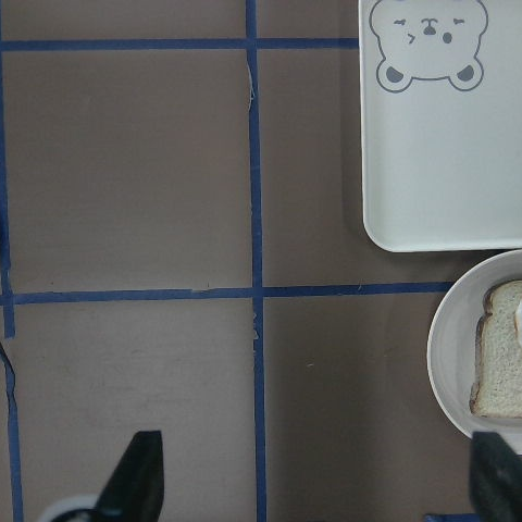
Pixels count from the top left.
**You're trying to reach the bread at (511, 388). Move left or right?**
right

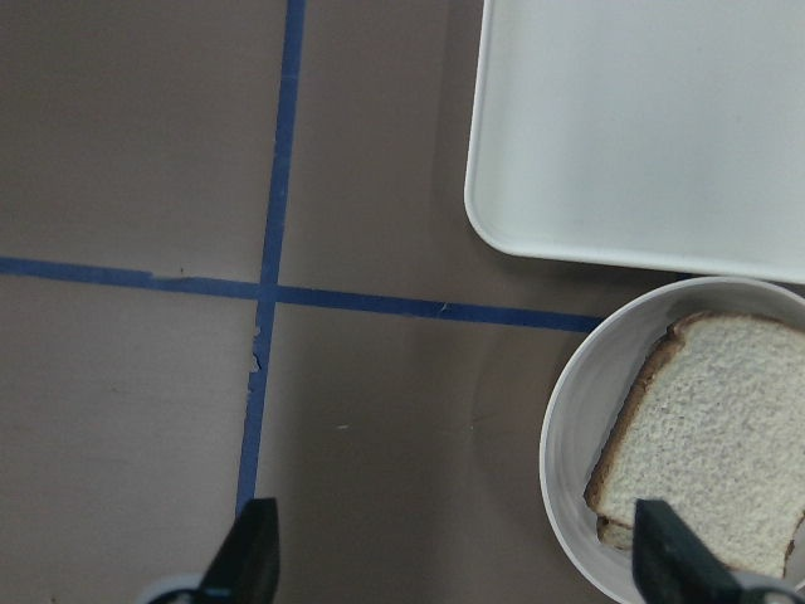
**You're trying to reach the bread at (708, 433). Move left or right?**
right

